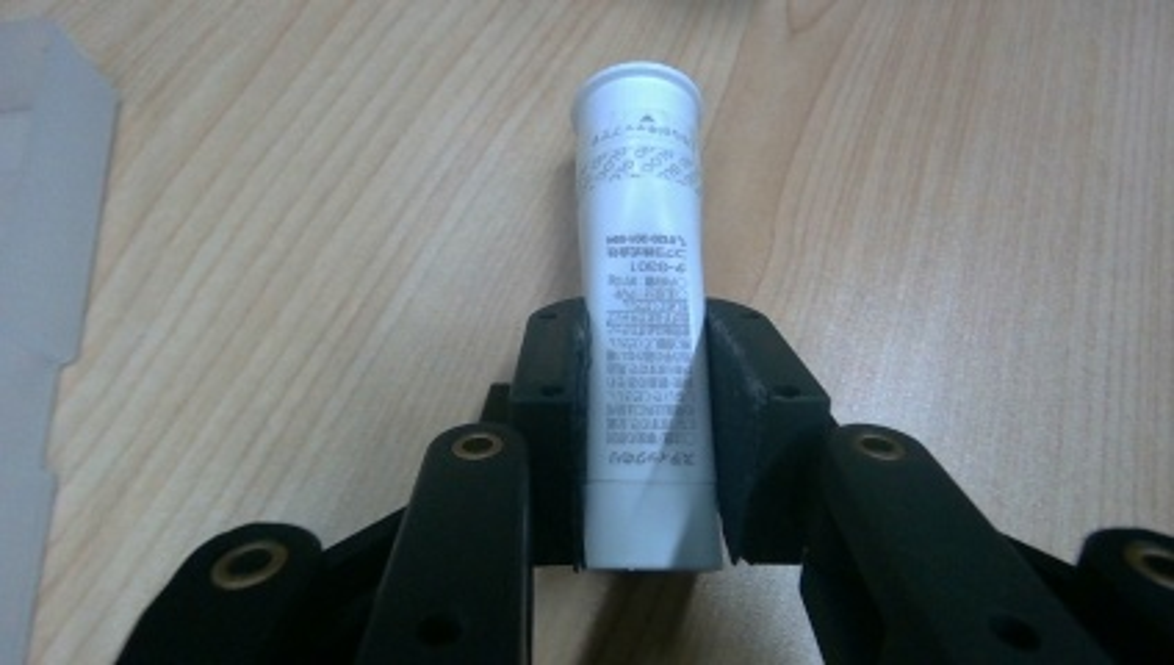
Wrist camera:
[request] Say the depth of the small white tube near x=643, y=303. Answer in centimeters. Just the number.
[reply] 9.0
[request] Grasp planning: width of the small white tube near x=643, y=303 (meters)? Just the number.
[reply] 0.018
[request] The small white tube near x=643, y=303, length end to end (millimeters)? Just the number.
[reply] 79
